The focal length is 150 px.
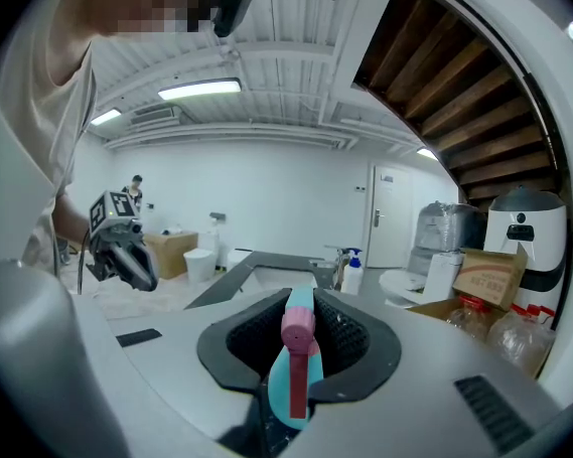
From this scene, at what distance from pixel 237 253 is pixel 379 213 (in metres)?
2.586

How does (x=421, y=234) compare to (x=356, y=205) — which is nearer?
(x=421, y=234)

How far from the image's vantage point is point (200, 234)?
98.90 inches

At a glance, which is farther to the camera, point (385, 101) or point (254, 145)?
point (254, 145)

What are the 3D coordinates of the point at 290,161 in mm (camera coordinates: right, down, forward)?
(59, -1208, 2564)

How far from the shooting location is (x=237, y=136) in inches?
97.63

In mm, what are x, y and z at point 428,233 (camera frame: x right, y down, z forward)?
(1236, 60, 1012)

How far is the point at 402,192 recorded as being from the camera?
8.042ft

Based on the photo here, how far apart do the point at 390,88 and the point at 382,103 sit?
197mm

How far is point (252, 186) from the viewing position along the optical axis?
263.1 cm

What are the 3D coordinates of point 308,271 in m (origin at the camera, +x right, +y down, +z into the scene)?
(0.114, 0.224, 0.784)

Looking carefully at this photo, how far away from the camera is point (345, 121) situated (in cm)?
174.9

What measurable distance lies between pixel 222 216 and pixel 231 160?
41.65 inches

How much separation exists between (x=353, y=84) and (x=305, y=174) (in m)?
1.596

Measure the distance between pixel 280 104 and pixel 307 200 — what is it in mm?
1673

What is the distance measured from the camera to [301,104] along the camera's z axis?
6.208 feet

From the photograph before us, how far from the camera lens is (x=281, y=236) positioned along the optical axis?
2668mm

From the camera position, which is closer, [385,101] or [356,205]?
[385,101]

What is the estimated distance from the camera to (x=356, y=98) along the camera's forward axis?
1323 millimetres

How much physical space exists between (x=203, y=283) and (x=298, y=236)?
5.644 feet

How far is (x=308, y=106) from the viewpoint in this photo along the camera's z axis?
6.135 feet
